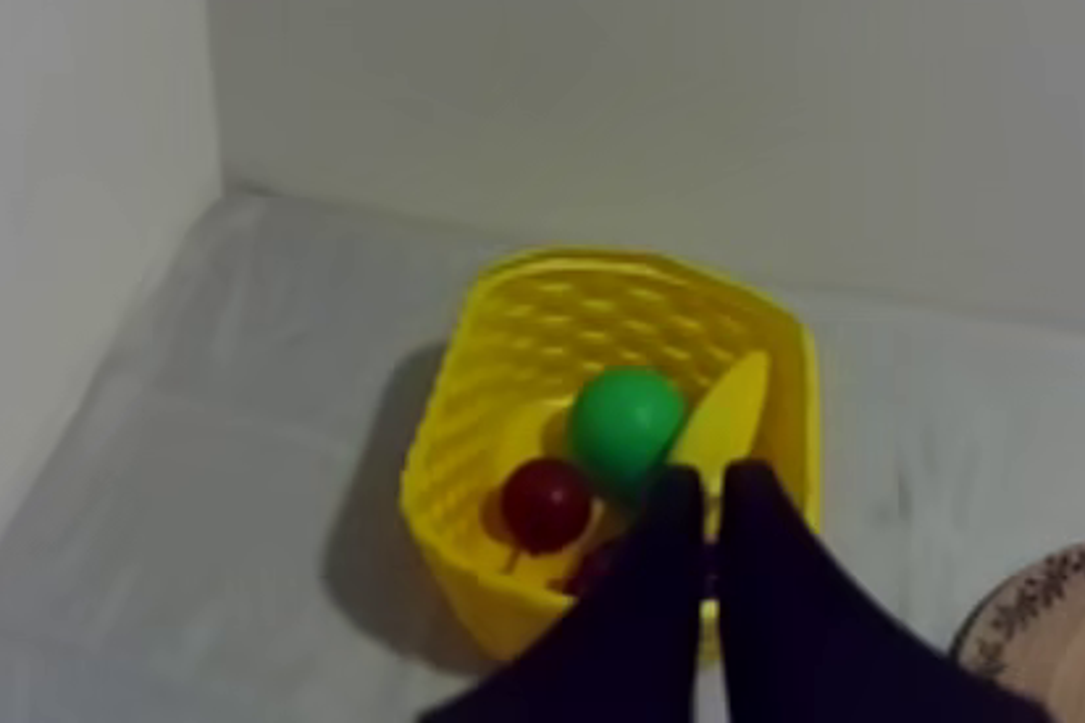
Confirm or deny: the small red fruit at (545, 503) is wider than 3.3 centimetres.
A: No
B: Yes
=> B
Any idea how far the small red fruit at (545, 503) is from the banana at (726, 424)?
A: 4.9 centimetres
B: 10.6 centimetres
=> B
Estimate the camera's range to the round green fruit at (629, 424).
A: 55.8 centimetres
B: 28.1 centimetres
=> A
